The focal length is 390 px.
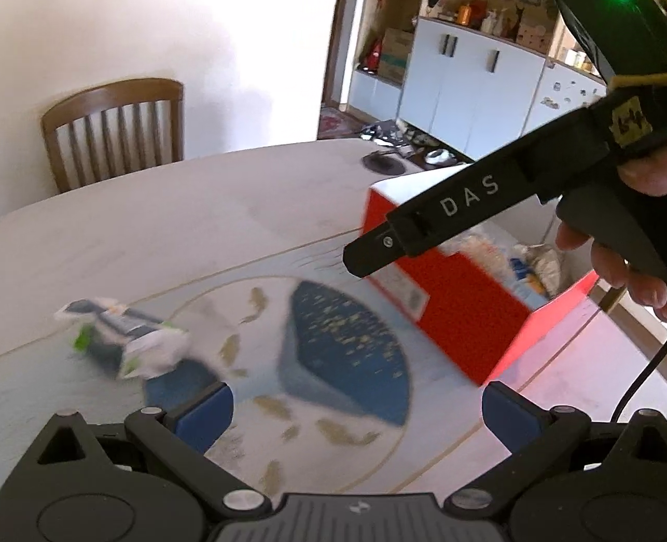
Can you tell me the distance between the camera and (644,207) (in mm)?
120

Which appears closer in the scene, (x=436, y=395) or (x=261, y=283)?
(x=436, y=395)

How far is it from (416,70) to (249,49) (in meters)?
1.67

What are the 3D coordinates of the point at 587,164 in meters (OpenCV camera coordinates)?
(0.086, -0.038, 0.109)

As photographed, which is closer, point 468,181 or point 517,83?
point 468,181

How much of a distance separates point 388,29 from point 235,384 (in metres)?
2.93

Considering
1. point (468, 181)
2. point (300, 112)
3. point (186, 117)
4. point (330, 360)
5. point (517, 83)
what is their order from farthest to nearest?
point (517, 83)
point (300, 112)
point (186, 117)
point (330, 360)
point (468, 181)

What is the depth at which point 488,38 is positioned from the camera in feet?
6.13

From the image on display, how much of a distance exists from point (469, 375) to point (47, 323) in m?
0.45

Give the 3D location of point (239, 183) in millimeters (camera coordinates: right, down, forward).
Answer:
(-146, -136, 580)

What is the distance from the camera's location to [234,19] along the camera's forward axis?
1.03 metres

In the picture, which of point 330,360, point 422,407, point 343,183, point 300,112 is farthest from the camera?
point 300,112

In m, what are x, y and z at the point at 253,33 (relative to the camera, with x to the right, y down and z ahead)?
(-0.276, -0.788, 1.097)

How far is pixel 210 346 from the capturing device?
1.144 ft

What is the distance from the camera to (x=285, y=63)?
1236mm

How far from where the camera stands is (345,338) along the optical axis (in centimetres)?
37.7

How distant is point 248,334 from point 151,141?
3.324 feet

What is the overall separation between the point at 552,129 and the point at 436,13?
282.9cm

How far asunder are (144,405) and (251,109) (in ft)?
4.00

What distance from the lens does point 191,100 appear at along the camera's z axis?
1139 mm

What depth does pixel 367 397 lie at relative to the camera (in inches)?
12.91

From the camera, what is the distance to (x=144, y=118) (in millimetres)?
1049

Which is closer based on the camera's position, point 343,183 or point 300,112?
point 343,183
